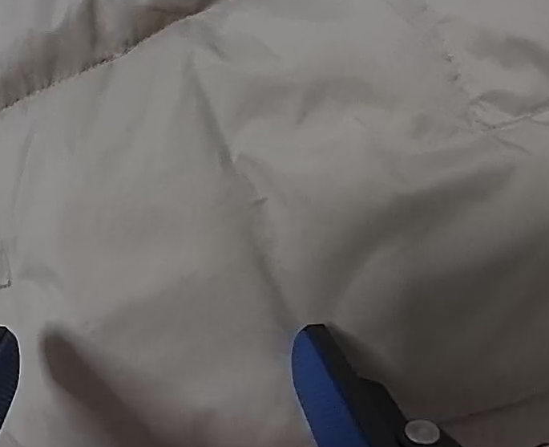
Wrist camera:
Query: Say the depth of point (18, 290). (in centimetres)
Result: 14 centimetres
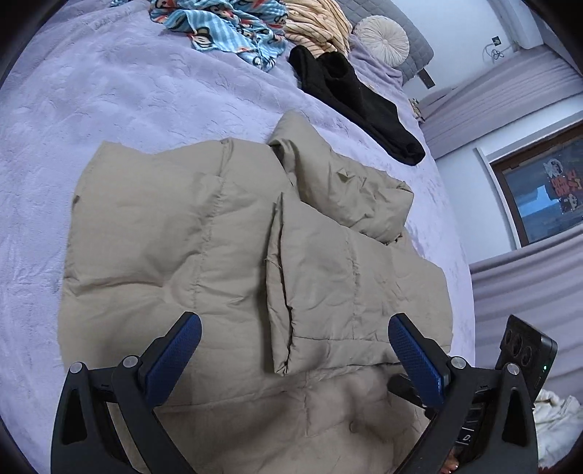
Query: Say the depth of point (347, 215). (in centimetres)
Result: 25 centimetres
